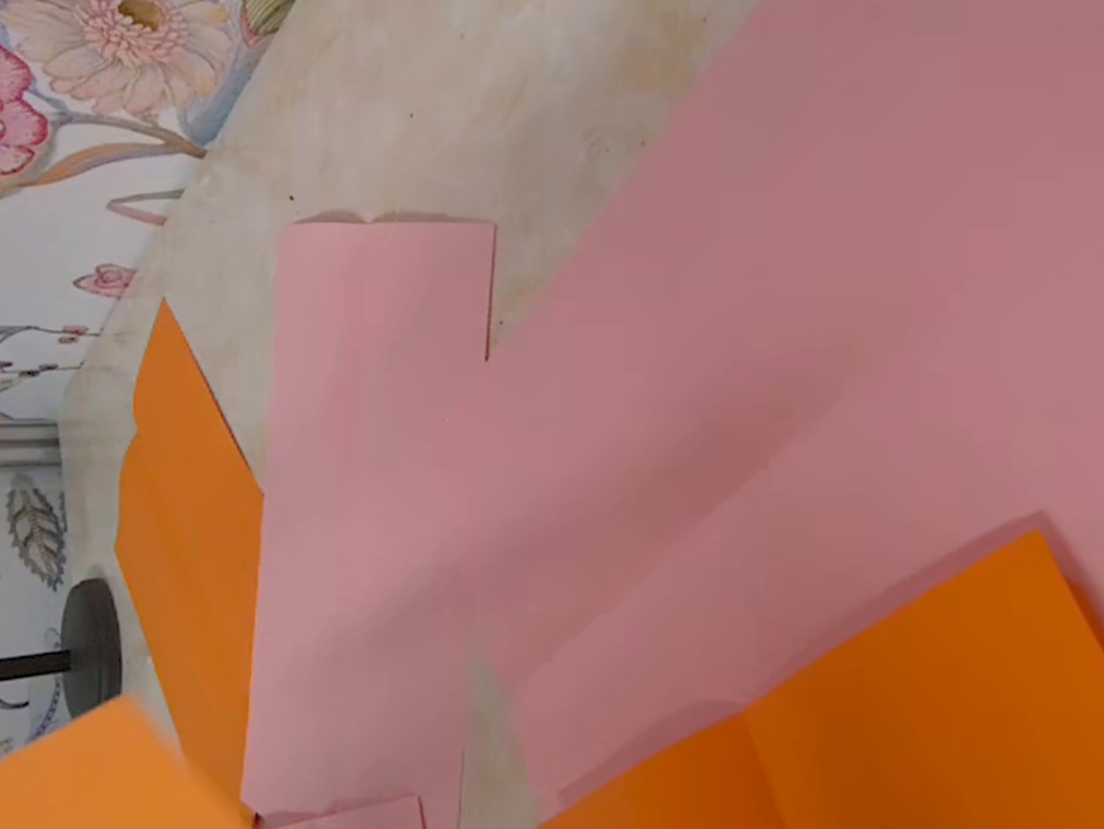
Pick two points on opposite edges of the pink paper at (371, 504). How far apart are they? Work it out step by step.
True size ≈ 24.9 cm
Opposite edges: (352, 804), (389, 223)
Size in pixels = sqrt((389 - 352)^2 + (804 - 223)^2) = 582 px
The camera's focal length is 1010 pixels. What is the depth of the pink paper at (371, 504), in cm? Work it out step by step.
Distance = focal length * true size / size in pixels = 1010 * 24.9 / 582 = 43.2 cm
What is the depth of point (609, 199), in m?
0.335
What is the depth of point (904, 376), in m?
0.250
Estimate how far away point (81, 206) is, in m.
0.641
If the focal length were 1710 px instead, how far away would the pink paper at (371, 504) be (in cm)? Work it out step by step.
Distance = focal length * true size / size in pixels = 1710 * 24.9 / 582 = 73.2 cm
